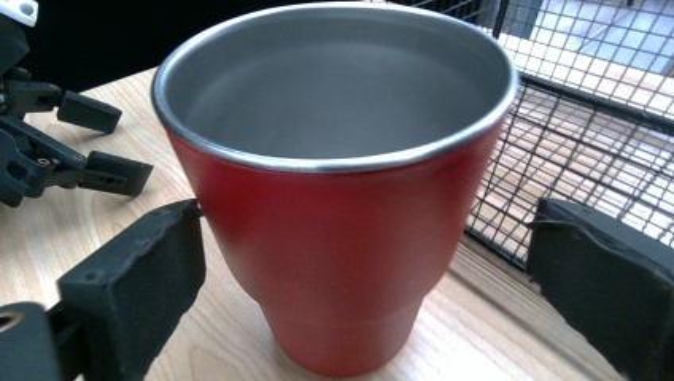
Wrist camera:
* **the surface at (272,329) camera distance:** 6.0 inches
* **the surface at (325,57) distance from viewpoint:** 5.1 inches
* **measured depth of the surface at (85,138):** 11.6 inches
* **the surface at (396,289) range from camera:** 3.7 inches
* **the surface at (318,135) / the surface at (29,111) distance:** 9.1 inches
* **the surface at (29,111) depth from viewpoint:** 9.4 inches
